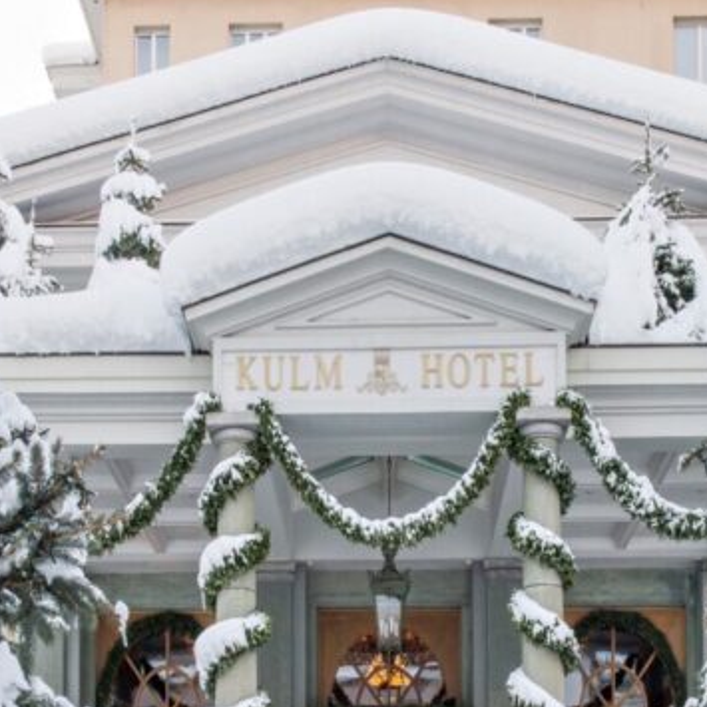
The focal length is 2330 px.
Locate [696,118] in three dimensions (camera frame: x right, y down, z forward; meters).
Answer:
(3.67, -2.52, 25.05)

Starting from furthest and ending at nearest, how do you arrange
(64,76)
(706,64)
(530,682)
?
(64,76) > (706,64) > (530,682)

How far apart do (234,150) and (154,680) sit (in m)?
5.96

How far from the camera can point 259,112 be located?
2556 cm

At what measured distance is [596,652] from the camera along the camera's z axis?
79.5 ft

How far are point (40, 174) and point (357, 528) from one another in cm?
817

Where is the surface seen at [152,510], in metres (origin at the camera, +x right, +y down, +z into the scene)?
(-1.56, 1.22, 18.04)

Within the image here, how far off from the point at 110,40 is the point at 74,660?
48.5ft

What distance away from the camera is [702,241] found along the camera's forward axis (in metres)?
24.9

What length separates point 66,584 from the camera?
7.34m

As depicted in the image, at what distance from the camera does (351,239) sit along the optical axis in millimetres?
19062

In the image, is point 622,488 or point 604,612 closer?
point 622,488

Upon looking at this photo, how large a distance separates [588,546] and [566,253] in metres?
5.50

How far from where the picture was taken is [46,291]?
24084 millimetres

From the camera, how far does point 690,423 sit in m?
19.6

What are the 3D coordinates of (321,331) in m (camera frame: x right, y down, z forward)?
(-0.26, -0.18, 19.23)

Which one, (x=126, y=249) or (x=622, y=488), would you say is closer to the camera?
(x=622, y=488)

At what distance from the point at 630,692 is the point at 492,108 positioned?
6416mm

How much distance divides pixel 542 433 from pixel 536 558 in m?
1.03

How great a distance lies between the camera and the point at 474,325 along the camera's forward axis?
62.9 feet

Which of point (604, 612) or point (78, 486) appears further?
point (604, 612)

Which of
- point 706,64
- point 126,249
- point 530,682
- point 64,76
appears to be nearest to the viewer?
point 530,682

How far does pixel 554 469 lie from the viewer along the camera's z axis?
18.8 meters
